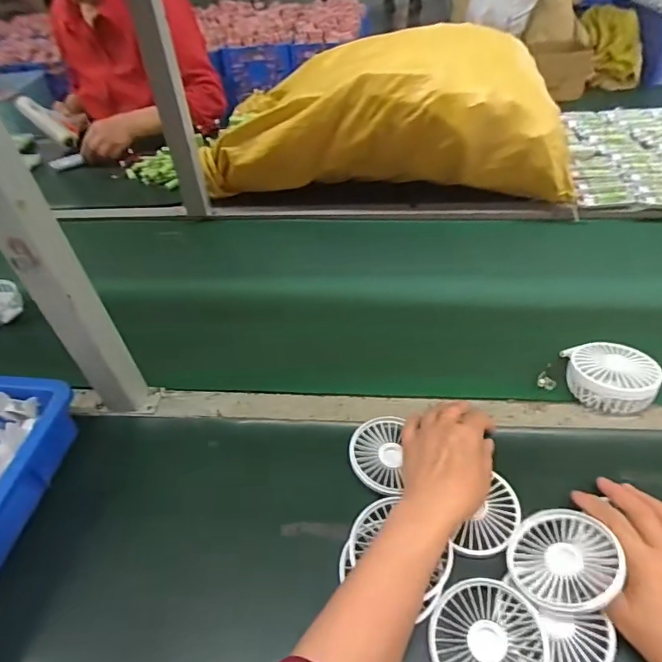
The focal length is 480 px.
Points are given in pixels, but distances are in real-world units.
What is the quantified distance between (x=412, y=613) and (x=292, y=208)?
72.5cm

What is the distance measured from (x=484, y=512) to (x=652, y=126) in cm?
97.4

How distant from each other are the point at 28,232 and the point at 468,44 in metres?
0.788

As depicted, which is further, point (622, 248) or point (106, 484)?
point (622, 248)

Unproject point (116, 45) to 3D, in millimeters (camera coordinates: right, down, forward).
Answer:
(-525, -698, 1181)

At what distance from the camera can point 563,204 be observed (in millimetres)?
813

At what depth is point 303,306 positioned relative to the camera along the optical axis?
80.2 centimetres

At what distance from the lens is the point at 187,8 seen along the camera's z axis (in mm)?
1190

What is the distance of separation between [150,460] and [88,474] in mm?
86

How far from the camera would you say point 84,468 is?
1.735 ft

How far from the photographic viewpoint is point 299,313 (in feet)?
2.609

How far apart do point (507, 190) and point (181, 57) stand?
0.824m

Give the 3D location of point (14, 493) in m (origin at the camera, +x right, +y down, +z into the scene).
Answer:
(-0.308, 0.158, 0.471)

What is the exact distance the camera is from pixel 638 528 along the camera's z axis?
0.407 metres

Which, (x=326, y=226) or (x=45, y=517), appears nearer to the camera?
(x=45, y=517)

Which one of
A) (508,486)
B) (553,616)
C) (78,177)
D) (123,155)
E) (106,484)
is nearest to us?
(553,616)

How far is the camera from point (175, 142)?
81.7 cm

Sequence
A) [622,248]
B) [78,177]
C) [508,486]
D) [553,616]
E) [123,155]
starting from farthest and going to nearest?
[78,177]
[123,155]
[622,248]
[508,486]
[553,616]

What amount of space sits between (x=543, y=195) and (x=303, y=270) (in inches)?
16.58

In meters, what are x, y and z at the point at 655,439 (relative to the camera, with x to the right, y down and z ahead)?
(0.337, 0.113, 0.503)

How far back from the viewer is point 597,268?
2.699 ft

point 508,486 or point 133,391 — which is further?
point 133,391

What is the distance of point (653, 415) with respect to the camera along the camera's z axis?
0.524 metres
